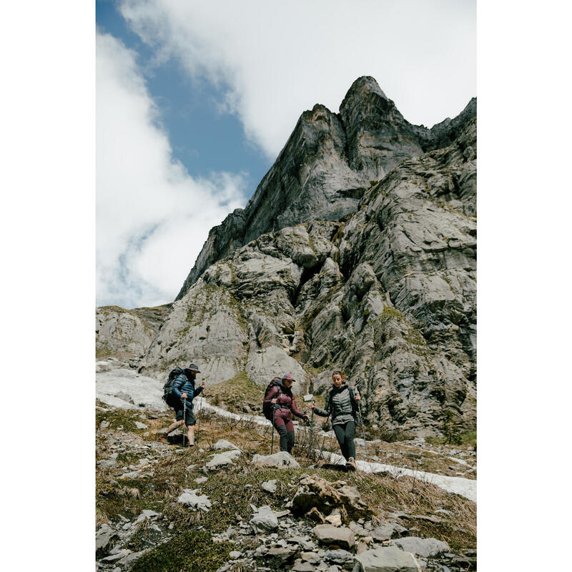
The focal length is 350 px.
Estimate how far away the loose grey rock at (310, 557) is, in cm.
407.2
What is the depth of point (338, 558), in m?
4.072
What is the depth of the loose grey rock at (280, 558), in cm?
407.0
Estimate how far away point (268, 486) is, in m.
6.137
